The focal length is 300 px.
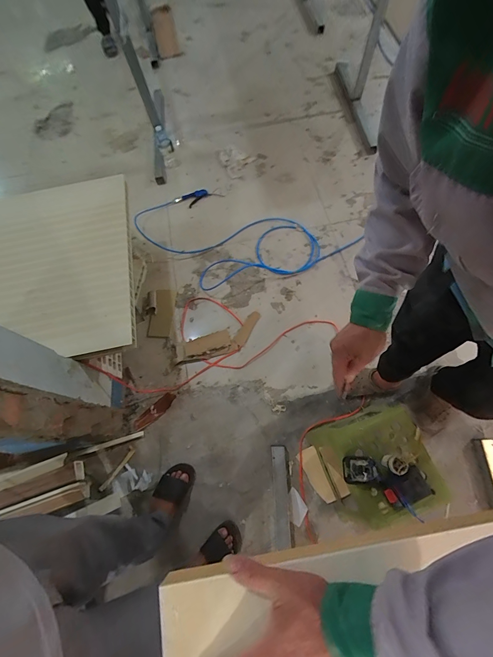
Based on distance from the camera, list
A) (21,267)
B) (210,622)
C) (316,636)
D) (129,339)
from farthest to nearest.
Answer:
(21,267)
(129,339)
(210,622)
(316,636)

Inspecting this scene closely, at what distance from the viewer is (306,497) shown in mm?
1074

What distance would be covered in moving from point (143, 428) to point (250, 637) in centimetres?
96.4

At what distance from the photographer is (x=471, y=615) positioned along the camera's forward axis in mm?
211

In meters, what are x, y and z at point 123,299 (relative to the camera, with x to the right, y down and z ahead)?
(-0.414, -0.099, 1.009)

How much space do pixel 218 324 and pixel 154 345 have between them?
29.7 centimetres

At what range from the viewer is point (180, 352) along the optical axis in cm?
127.9

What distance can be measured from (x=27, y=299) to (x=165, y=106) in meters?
1.774

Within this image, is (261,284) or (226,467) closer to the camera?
(226,467)

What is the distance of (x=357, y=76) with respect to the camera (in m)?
1.701

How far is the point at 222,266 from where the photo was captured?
4.774 feet

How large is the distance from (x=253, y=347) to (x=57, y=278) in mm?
782

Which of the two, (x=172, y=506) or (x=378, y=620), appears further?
(x=172, y=506)

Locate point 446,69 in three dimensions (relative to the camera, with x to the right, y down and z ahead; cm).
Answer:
(13.9, -18.0, 20.7)

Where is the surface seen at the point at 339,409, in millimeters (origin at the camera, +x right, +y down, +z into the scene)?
(366, 321, 1176)

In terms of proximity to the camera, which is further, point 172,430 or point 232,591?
point 172,430

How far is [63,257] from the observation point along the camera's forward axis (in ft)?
3.616

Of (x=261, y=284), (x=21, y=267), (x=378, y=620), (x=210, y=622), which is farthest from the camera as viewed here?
(x=261, y=284)

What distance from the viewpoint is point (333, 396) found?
1.203 meters

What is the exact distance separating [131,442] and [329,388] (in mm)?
807

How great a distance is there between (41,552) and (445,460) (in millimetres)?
1241

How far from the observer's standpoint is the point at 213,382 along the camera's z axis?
1.248m

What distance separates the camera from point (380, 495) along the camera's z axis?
0.794 metres
